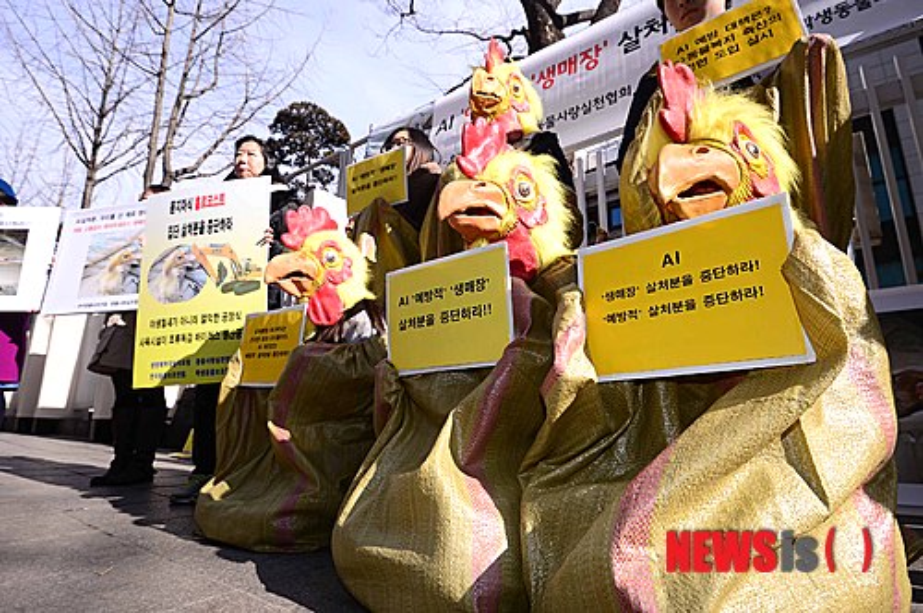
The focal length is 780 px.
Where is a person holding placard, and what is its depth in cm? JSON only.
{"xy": [207, 394], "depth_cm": 310.5}
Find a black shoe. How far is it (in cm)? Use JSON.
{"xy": [122, 477], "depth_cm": 362.4}
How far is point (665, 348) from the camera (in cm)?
152.2
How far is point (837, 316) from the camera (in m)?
1.36
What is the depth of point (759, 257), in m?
1.44
